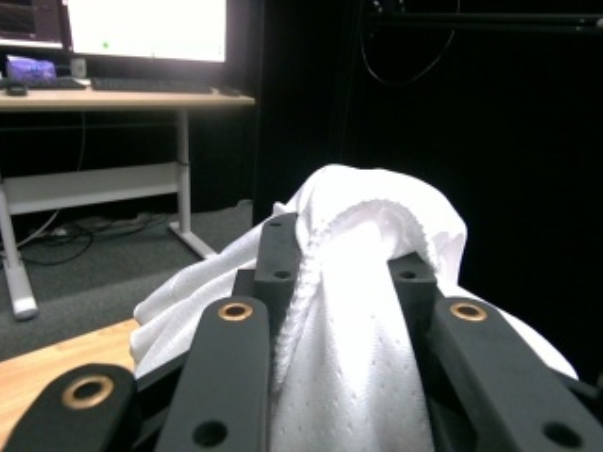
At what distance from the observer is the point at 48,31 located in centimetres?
138.3

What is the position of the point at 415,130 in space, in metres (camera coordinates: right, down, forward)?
(0.352, -0.295, 1.279)

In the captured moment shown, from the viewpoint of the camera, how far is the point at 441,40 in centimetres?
117.4

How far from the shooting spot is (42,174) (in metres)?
1.565

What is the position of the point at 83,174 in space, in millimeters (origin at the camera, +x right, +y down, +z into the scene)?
(-897, -214, 1650)

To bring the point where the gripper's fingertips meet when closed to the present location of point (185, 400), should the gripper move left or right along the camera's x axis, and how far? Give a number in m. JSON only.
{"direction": "left", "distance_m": 0.021}

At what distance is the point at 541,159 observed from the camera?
3.378ft

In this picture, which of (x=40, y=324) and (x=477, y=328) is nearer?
(x=477, y=328)

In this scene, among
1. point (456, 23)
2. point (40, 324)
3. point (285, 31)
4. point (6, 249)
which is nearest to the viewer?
point (456, 23)

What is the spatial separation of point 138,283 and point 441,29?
1409 millimetres

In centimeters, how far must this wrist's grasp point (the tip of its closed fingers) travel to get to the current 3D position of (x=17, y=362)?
45.4

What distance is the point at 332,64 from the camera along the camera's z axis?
135.3 cm

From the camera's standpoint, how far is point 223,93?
5.336ft

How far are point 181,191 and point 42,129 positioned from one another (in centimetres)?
62.0

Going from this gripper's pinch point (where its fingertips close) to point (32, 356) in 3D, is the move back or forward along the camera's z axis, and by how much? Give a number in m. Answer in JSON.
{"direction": "forward", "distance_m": 0.316}

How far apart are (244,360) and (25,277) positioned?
5.895 ft

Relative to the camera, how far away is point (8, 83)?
1207mm

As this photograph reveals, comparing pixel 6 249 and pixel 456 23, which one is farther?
pixel 6 249

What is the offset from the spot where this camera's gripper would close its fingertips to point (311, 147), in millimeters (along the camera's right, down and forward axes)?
(30, -280, 1315)

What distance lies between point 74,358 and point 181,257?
4.807 ft

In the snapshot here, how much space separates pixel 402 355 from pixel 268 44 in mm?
1279

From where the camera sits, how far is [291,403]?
0.073 m

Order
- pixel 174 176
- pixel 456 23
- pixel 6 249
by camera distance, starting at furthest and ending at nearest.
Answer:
1. pixel 174 176
2. pixel 6 249
3. pixel 456 23

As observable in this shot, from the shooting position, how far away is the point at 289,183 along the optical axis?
1.425 m

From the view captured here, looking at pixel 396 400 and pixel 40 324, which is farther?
pixel 40 324

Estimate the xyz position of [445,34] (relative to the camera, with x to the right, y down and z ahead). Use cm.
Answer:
(40.6, -53.9, 116.1)

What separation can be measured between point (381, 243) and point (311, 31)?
1.328 metres
